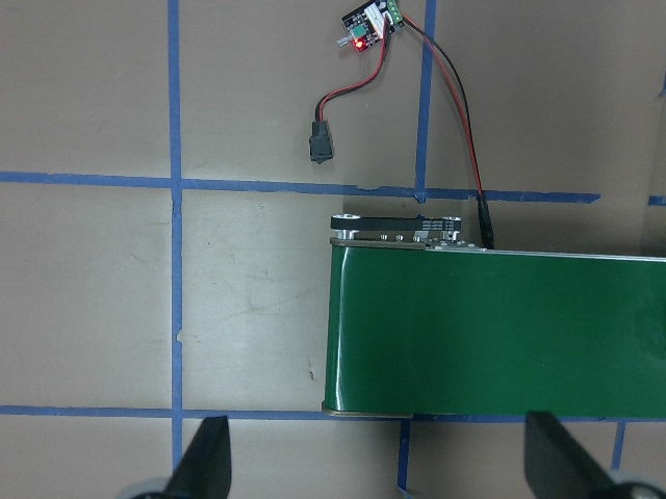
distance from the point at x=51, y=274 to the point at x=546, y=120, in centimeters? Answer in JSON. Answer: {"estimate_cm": 51.4}
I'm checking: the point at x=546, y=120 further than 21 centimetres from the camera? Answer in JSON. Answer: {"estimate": true}
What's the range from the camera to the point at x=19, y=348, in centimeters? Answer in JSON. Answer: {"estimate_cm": 48.7}
